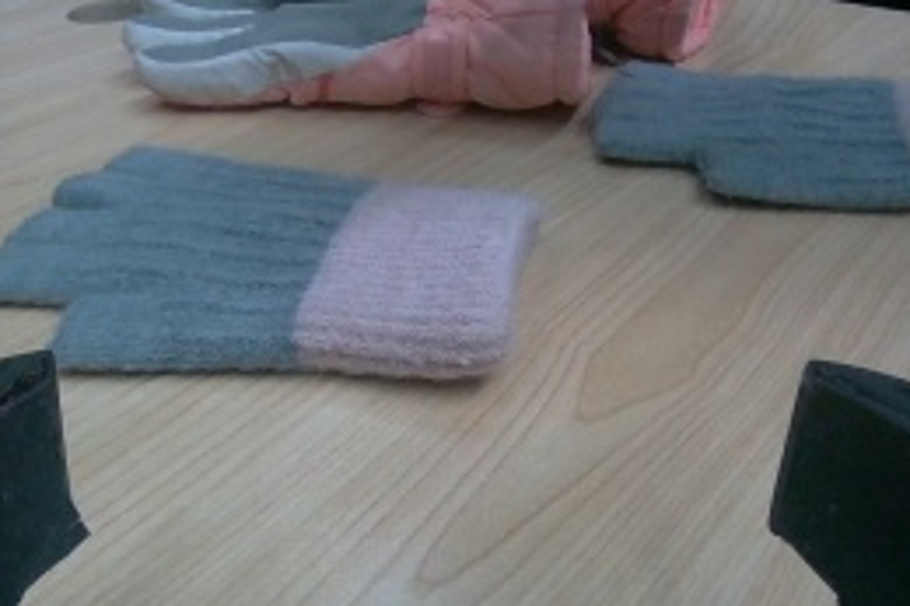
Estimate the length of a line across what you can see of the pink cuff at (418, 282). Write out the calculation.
Physical size ≈ 5.3 cm
Edges: (317, 275), (516, 290)
Size in the image = √((516 − 317)² + (290 − 275)²) = 200 px
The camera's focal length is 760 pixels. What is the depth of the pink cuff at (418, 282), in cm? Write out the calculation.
Depth = focal length × physical size / size in the image = 760 × 5.3 / 200 = 20.1 cm
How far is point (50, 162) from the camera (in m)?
0.29
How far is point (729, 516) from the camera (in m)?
0.15
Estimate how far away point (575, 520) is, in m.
0.15
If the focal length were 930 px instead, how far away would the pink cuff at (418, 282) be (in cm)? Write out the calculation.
Depth = focal length × physical size / size in the image = 930 × 5.3 / 200 = 24.6 cm
